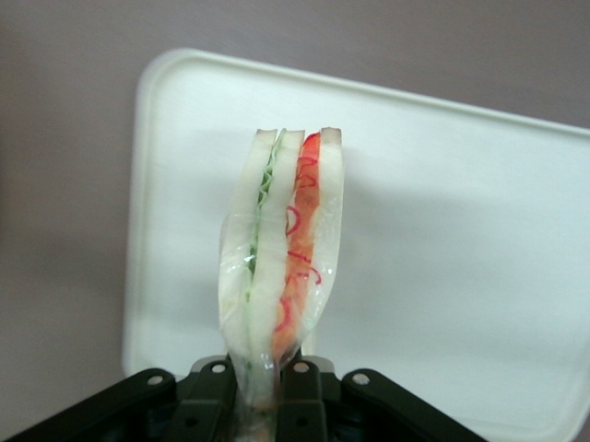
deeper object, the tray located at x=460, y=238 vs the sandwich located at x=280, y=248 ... tray
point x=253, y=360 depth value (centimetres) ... 12
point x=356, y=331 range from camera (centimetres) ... 29
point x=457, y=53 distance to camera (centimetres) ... 23
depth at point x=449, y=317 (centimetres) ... 28
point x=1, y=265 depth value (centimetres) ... 27
